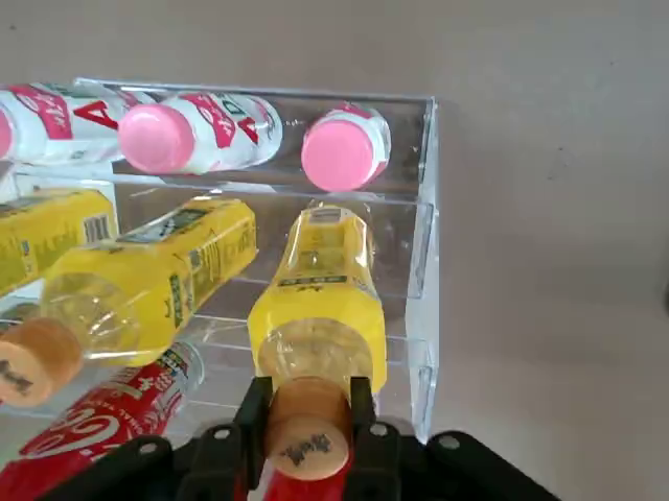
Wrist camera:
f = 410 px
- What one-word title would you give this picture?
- Drinks
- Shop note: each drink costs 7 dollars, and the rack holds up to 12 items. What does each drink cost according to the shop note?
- Each drink costs 7 dollars.
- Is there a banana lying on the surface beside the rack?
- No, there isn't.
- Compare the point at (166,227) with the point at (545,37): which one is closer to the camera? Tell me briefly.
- The point at (166,227), by the look of it.
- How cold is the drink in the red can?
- The photo can't show how cold the drink is.
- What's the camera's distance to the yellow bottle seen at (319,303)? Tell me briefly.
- Approximately 0.181m.
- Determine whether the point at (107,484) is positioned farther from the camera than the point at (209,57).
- No.
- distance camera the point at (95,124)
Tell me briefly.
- Close to 0.318m.
